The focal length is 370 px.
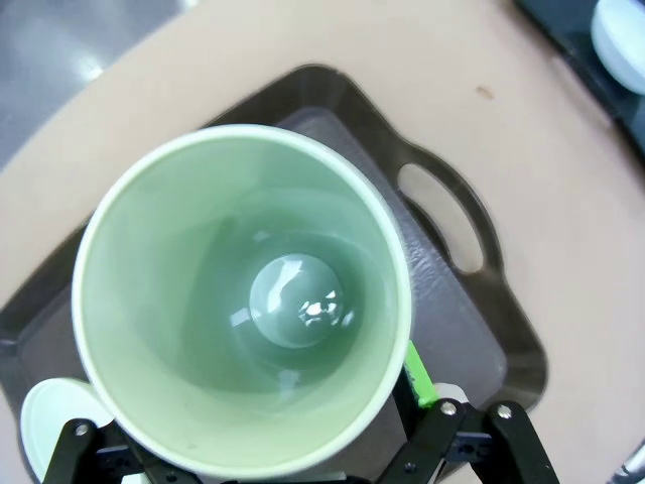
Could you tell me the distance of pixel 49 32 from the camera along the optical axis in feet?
4.564

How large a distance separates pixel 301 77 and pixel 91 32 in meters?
1.834

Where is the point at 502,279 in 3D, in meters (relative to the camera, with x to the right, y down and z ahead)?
(0.121, 0.019, 0.215)

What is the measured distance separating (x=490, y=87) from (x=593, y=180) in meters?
0.120

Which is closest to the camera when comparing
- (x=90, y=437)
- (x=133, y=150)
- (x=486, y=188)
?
(x=90, y=437)

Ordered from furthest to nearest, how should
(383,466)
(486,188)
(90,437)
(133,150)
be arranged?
1. (133,150)
2. (486,188)
3. (383,466)
4. (90,437)

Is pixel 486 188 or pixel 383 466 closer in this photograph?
pixel 383 466

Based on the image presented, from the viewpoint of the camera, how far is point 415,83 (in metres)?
0.264

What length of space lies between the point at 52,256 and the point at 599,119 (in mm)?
486

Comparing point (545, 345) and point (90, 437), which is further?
point (545, 345)

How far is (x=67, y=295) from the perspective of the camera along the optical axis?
258 mm

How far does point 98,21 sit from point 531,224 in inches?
79.71

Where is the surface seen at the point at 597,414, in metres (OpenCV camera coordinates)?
(0.237, 0.139, 0.218)

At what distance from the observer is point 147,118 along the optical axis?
276mm

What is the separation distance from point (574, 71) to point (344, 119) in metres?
0.239

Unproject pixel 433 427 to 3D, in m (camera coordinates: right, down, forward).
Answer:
(0.033, 0.049, 0.089)

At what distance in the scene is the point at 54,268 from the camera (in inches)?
9.56

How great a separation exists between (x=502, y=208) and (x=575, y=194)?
76 mm

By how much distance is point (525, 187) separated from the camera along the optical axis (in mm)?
247

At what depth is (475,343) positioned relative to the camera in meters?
0.231

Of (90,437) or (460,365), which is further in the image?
(460,365)

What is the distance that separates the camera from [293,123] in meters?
0.261

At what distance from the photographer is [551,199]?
24.5 centimetres
